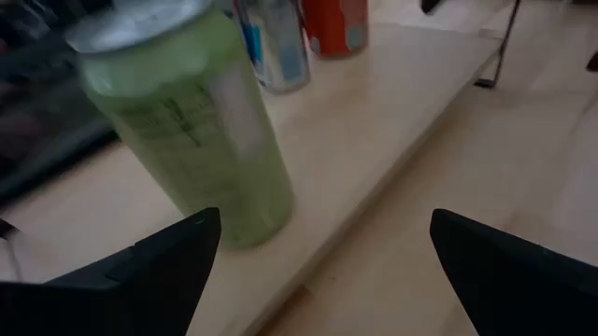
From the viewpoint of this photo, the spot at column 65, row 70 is 257.2 centimeters away.
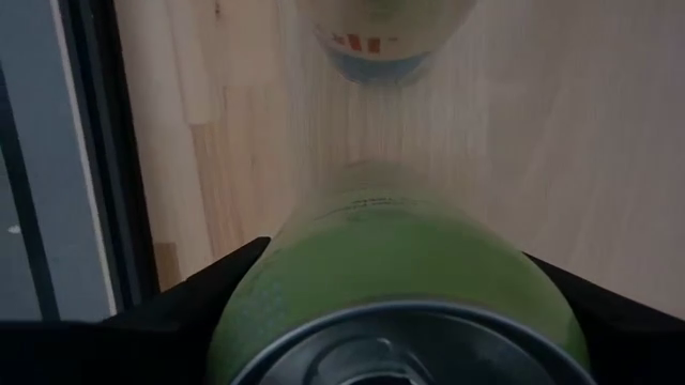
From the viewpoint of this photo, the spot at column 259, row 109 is 20.4 centimeters away.
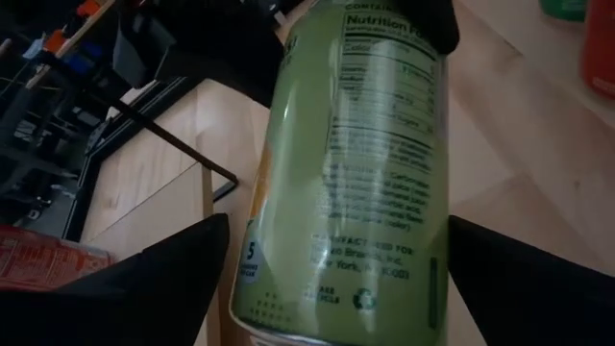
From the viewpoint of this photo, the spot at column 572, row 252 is 15.0 centimeters away.
